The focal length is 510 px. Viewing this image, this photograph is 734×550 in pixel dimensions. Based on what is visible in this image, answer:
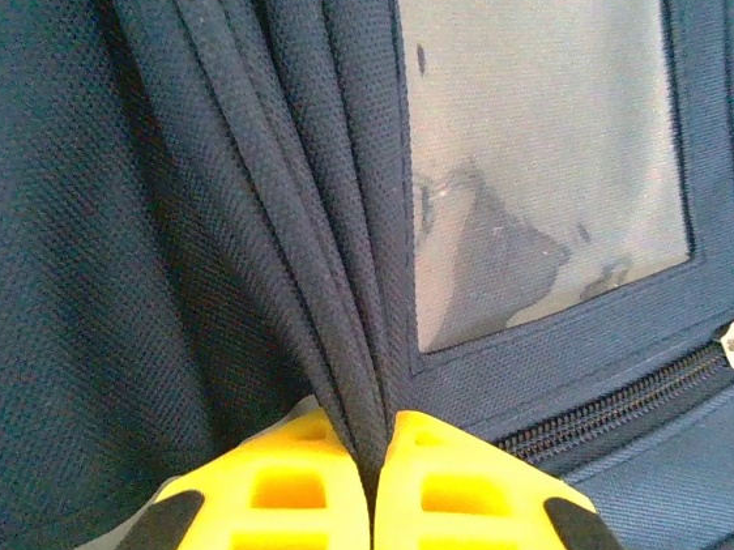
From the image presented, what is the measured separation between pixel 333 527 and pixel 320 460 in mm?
15

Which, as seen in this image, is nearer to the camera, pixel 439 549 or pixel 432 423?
pixel 439 549

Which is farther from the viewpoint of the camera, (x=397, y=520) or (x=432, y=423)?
(x=432, y=423)

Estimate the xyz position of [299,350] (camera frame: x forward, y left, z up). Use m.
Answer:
(0.070, 0.009, -0.010)

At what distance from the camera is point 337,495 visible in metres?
0.064

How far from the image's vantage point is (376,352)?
0.248 ft

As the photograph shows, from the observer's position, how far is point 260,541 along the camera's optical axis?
0.058 m

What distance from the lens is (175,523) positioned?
5.7 centimetres

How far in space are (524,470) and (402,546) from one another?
2.3cm

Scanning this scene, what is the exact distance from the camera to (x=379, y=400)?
0.074 m

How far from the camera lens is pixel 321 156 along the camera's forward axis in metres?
0.071

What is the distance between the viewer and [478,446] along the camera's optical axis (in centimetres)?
7.7

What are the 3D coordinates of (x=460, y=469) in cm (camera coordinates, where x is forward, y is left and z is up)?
(7.0, -1.3, -2.7)

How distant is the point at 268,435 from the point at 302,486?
0.036 ft

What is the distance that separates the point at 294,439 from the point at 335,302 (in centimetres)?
2.4

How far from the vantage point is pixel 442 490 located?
0.071m
